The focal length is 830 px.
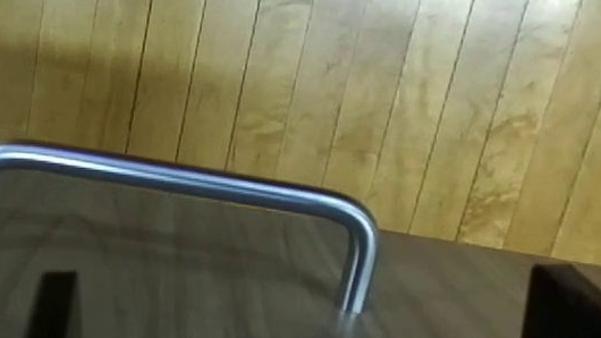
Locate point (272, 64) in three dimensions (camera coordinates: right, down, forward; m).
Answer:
(-0.035, -0.121, 0.979)

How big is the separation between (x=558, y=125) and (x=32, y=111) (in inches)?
24.44

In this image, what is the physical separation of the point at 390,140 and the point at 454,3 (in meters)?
0.17

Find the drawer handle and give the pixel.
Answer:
(163, 174)

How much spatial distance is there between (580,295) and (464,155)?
0.91m

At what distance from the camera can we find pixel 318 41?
98.4 centimetres

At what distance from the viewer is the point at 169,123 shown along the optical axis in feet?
3.18

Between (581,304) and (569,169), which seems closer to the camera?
(581,304)

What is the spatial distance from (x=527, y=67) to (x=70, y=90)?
1.740ft

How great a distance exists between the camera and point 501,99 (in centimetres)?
104.2

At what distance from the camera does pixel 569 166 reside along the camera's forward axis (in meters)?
1.08

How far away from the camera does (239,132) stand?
987mm

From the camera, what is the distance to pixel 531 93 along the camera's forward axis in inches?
41.22

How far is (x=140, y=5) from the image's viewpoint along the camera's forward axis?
93.6 centimetres

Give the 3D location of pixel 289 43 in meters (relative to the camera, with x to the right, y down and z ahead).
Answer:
(-0.015, -0.143, 0.978)

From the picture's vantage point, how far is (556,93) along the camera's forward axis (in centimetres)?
105.3

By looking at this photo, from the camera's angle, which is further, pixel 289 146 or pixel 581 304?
pixel 289 146
